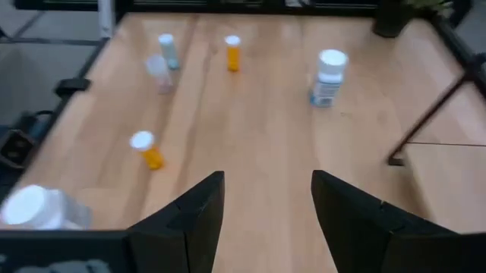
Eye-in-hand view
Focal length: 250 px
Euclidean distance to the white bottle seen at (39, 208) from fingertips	24.4 centimeters
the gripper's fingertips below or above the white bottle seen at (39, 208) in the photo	Above
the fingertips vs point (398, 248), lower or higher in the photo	Higher
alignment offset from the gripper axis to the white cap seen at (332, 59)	Right 11.9 centimeters and up 3.7 centimeters
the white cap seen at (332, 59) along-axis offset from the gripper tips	28.0 centimeters
